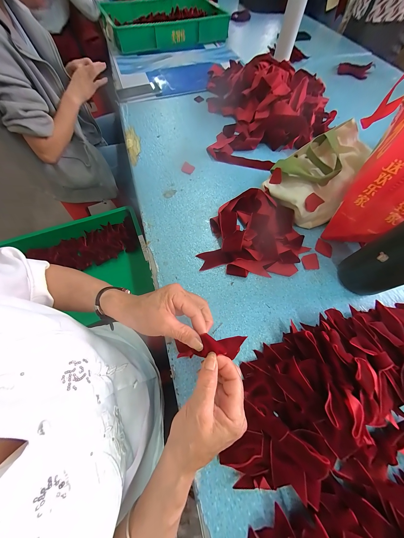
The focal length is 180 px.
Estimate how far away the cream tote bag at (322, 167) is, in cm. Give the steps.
Opposite edges: (280, 204), (370, 149)
Physical size ≈ 24.4 cm
Apparent size = √((370 − 280)² + (204 − 149)²) = 105 px
Depth = focal length × physical size ÷ apparent size = 180 × 24.4 ÷ 105 = 41.8 cm
